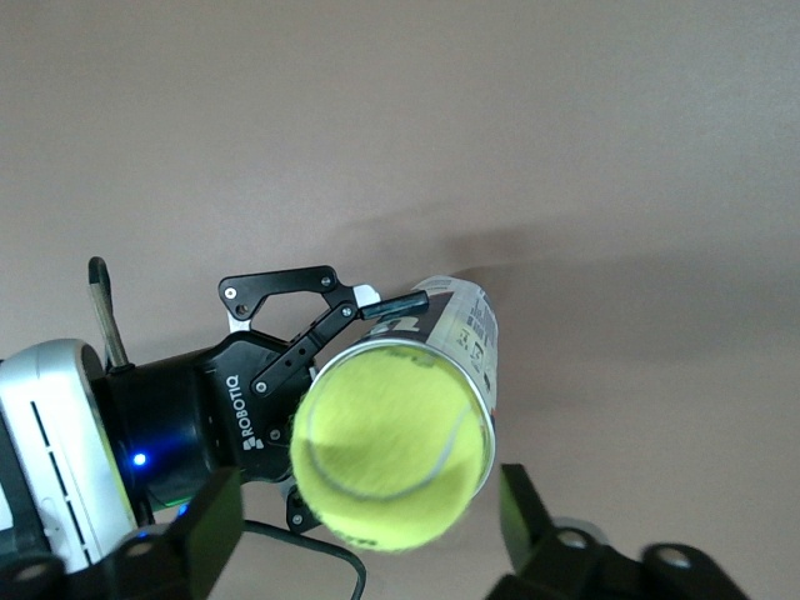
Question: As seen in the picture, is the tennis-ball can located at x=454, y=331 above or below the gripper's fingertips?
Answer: above

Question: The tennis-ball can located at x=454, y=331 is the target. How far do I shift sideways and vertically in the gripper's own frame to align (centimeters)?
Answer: right by 3.5 centimeters, up by 3.9 centimeters

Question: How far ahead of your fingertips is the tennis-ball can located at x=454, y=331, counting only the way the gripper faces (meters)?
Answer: 0.061 meters

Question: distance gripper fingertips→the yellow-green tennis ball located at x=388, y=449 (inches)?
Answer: 0.6 inches

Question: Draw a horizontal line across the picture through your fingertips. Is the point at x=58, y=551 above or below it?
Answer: below

